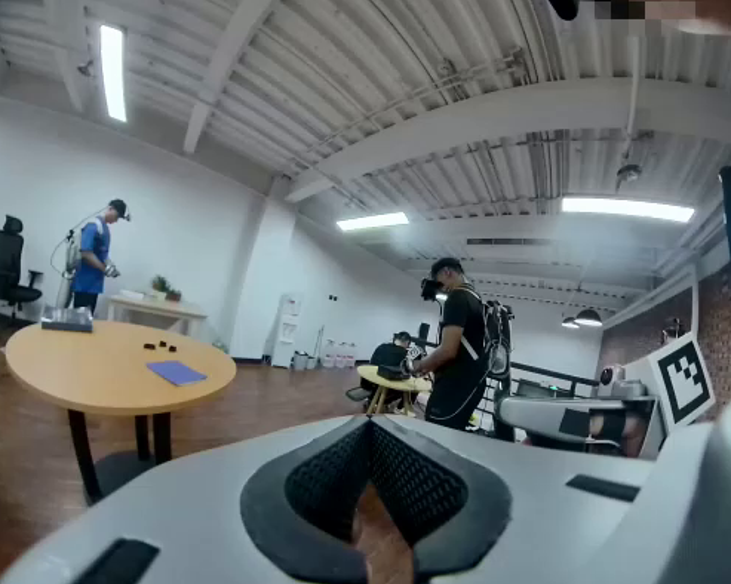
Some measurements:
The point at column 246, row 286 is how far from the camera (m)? 3.09 meters.
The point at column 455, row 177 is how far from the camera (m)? 2.50 meters.
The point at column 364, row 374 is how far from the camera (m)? 1.63 meters.
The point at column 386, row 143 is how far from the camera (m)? 2.02 meters.
